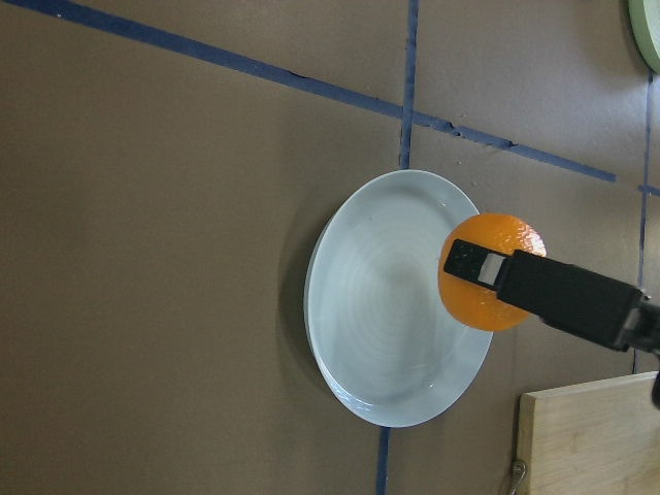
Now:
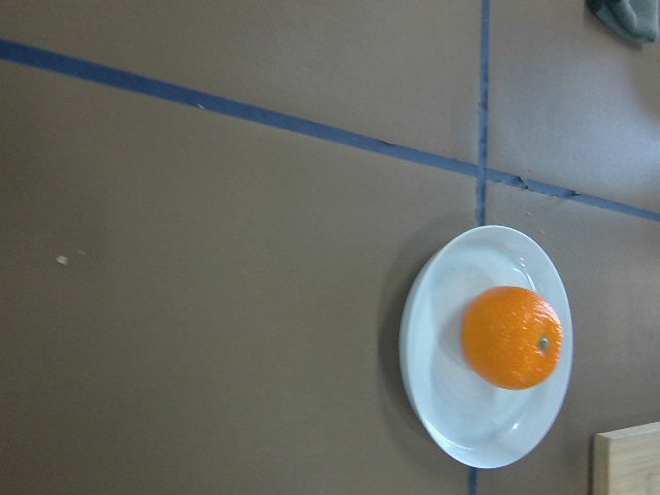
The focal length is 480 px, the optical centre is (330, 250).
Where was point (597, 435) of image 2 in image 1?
[524, 395]
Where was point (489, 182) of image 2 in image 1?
[415, 125]
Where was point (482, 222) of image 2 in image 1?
[405, 168]
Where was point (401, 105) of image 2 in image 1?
[313, 32]
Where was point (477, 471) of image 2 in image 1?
[389, 430]
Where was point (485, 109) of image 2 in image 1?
[413, 46]
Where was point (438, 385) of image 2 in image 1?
[349, 340]
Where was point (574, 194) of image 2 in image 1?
[511, 144]
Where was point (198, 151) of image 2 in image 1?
[54, 65]
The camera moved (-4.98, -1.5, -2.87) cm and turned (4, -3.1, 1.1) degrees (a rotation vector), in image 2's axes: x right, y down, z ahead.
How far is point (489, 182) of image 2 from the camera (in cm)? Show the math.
Same point in image 1: (415, 125)
Lens distortion: small
Corrected for the turn = (415, 125) rotated by (-4, 3.1, -1.1) degrees = (438, 157)
Shift in x = 438 - 489 = -51 px
Pixels from centre = 438 - 330 = 108 px
Depth = (focal length * move right - pixels from centre * move ahead) / shift = (480 * (-4.98) - 108 * (-2.87)) / (-51) = (-2390.4 - (-309.96)) / (-51) = -2080.44 / (-51) = 40.8 cm
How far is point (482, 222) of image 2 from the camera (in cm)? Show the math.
Same point in image 1: (405, 168)
Lens distortion: small
Corrected for the turn = (405, 168) rotated by (-4, 3.1, -1.1) degrees = (430, 200)
Shift in x = 430 - 482 = -52 px
Pixels from centre = 430 - 330 = 100 px
Depth = (focal length * move right - pixels from centre * move ahead) / shift = (480 * (-4.98) - 100 * (-2.87)) / (-52) = (-2390.4 - (-287)) / (-52) = -2103.4 / (-52) = 40.5 cm
